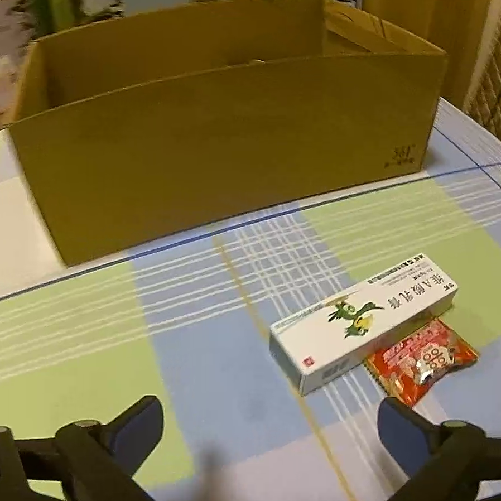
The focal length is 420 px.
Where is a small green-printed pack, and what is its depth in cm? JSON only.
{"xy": [327, 338], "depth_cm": 23.6}
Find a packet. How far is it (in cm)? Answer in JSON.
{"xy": [414, 364], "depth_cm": 23.9}
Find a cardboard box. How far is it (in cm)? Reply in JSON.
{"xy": [163, 122], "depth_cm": 24.1}
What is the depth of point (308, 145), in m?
0.306
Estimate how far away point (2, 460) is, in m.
0.071
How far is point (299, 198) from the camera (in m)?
0.350
